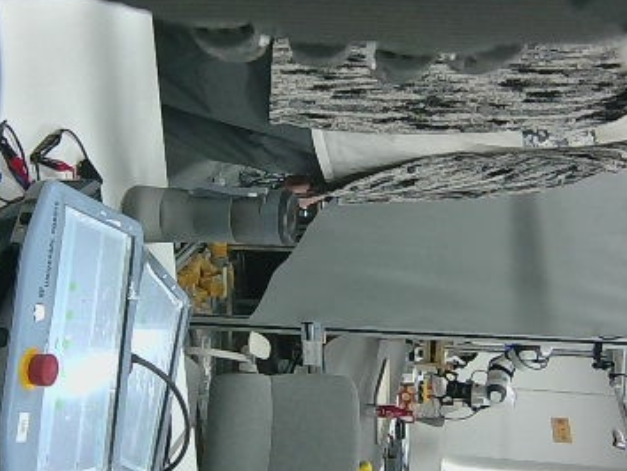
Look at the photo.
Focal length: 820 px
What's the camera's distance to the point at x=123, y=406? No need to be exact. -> Somewhere near 91 centimetres.
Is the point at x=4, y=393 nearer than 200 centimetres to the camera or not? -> yes
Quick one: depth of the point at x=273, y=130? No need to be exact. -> Roughly 133 centimetres.
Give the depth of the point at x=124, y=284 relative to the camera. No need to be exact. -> The depth is 92 centimetres.
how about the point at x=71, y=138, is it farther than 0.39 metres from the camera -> yes
